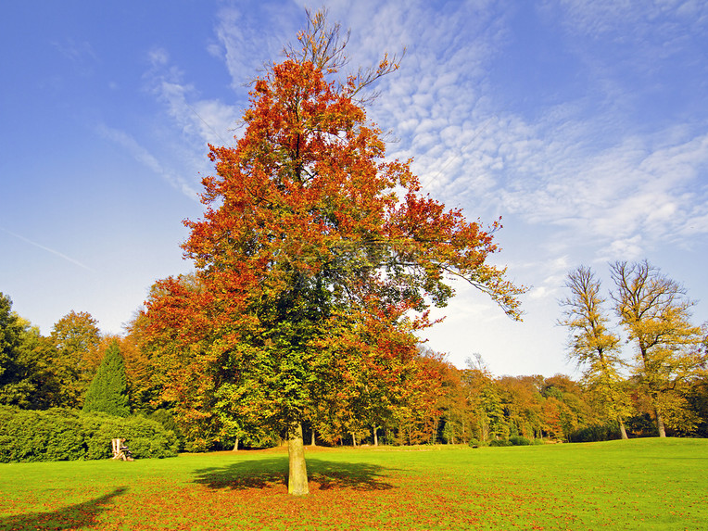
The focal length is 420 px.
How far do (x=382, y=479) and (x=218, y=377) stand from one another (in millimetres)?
10029

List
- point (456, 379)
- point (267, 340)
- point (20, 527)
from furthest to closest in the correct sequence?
point (456, 379) > point (267, 340) > point (20, 527)

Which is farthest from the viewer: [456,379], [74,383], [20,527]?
[456,379]

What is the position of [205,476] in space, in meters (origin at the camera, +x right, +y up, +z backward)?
(-7.06, -10.00, -19.99)

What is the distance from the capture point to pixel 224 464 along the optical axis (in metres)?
27.6

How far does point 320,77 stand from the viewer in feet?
46.7

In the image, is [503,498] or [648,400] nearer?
[503,498]

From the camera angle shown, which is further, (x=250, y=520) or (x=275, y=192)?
(x=275, y=192)

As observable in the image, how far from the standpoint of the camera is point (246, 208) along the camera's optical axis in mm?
13648

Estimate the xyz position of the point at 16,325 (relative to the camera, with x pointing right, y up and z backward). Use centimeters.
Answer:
(-3170, -563, -3928)

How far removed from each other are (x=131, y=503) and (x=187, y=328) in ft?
18.5

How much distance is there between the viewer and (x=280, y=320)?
14.0m

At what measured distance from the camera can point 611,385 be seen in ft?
134

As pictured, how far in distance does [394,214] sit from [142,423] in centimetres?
3036

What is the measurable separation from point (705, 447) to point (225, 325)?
127 feet

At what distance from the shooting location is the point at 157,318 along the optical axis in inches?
543

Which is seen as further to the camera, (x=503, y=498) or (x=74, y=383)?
(x=74, y=383)

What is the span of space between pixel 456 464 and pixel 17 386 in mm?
37775

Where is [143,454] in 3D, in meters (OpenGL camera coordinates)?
(-16.27, -14.55, -32.44)

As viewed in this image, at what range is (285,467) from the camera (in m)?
25.1

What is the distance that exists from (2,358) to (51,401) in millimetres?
10844

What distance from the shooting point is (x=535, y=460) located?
29.8m

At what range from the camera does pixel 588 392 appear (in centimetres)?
4314
